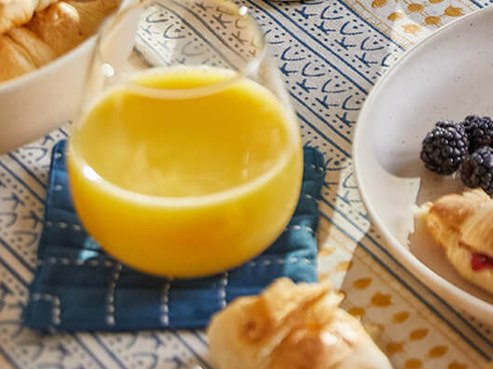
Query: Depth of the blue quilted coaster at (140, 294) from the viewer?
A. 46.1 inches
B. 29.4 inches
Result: B.
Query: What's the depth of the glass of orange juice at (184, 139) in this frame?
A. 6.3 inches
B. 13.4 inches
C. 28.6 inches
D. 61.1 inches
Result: C.
